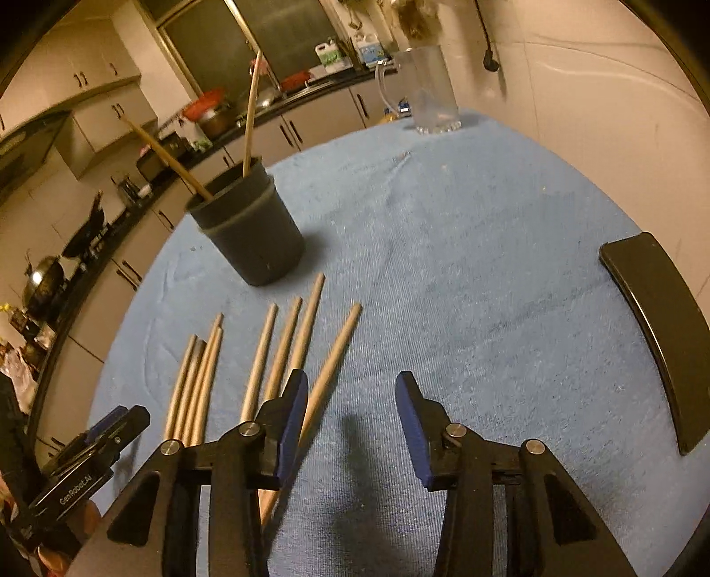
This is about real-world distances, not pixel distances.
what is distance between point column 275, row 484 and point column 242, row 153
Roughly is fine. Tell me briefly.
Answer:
About 158 cm, straight-line.
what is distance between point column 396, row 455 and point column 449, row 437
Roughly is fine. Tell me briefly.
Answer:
About 6 cm, straight-line.
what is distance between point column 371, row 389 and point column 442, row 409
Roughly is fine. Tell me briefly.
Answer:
About 7 cm, straight-line.
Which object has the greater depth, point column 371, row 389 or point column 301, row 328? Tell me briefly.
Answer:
That's point column 301, row 328.
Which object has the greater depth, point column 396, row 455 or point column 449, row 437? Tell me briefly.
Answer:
The more distant is point column 396, row 455.
